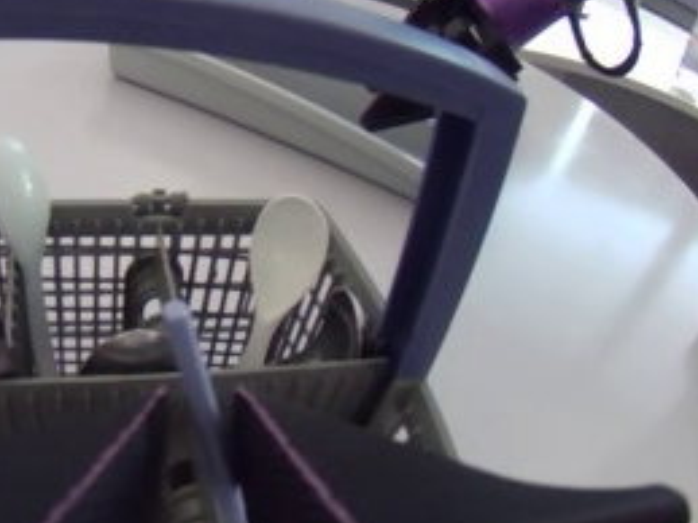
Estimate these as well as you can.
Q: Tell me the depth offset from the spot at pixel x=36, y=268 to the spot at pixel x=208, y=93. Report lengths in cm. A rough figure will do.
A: Looks like 30 centimeters.
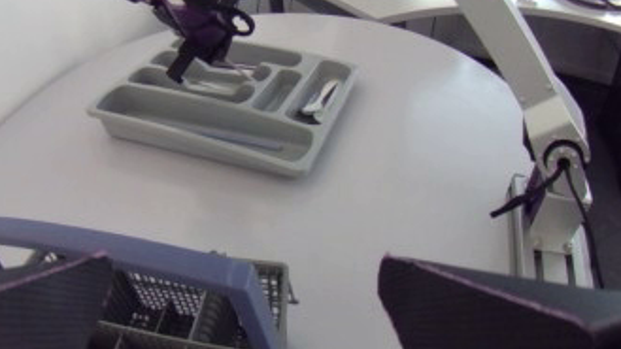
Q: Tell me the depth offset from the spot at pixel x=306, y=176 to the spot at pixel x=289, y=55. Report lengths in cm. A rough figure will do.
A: Looks like 17 centimeters.
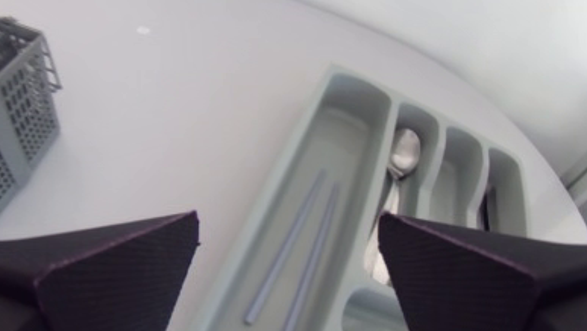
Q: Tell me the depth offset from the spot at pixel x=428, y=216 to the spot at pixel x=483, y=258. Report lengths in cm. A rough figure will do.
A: Looks like -30 centimeters.
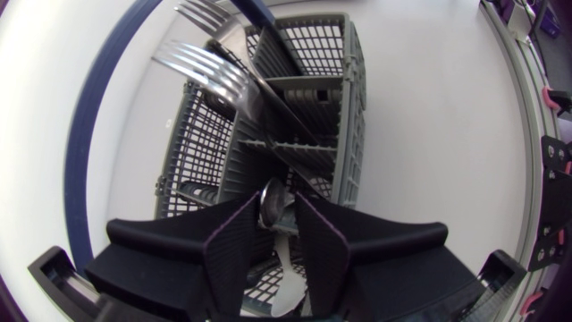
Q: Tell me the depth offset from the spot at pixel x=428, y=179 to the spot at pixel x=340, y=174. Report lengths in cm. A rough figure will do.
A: Looks like -6 centimeters.
